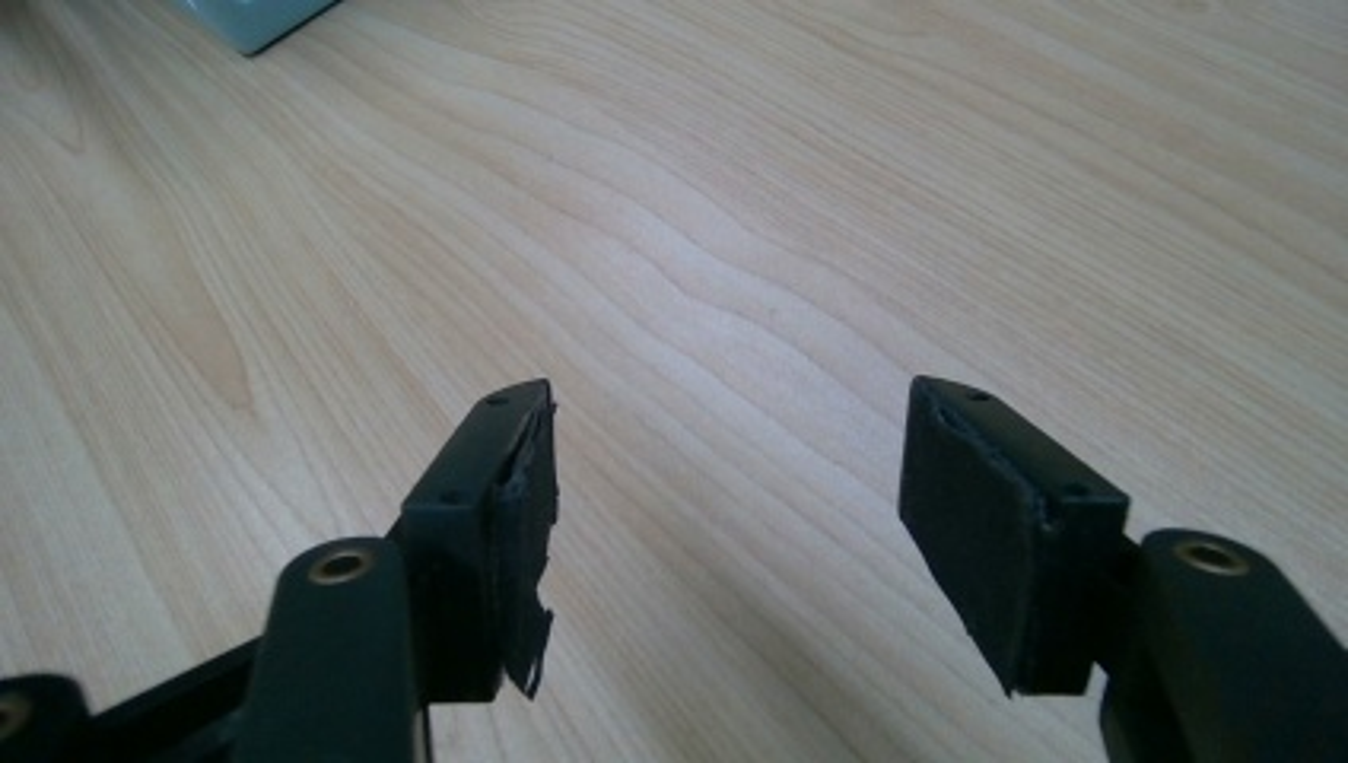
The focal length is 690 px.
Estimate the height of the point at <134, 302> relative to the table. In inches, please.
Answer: about 0.0 inches
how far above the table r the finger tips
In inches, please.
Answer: about 2.0 inches
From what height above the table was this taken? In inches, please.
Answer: about 6.1 inches
